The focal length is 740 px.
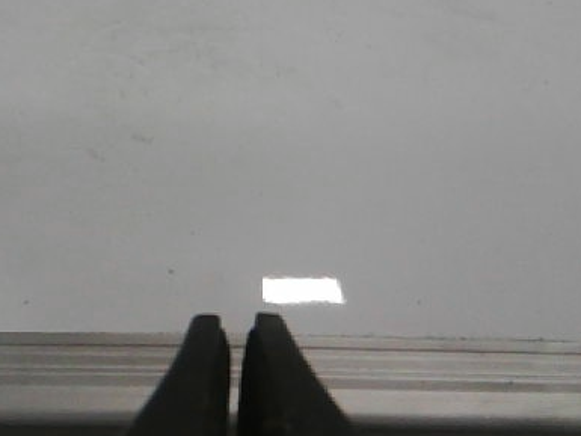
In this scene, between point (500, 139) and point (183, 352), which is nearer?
point (183, 352)

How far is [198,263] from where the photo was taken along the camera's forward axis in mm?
182

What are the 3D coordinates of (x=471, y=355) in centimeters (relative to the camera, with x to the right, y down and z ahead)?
(4.3, 3.3, 18.6)

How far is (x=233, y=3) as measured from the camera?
0.186m

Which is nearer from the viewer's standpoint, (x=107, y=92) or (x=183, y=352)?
(x=183, y=352)

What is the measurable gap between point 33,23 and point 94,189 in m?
0.045

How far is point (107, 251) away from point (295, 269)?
4.6 centimetres

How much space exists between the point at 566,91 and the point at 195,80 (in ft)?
0.314

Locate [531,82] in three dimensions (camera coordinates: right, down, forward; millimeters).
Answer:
(62, -35, 196)

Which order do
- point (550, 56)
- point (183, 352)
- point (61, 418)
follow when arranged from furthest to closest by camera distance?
point (550, 56), point (61, 418), point (183, 352)

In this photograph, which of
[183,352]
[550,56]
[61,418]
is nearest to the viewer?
[183,352]

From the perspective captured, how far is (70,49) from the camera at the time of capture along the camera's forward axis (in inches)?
7.15

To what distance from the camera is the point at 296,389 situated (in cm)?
9.1

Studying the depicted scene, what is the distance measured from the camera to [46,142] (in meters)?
0.180

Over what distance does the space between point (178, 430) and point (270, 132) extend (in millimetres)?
113

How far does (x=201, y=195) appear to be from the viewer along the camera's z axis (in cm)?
18.3

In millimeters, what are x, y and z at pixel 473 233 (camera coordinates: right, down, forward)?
(45, 3, 188)

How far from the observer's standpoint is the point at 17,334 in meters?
0.179

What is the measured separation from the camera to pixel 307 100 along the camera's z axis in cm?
18.7

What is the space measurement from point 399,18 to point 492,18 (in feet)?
0.084

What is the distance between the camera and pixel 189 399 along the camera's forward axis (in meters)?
0.087
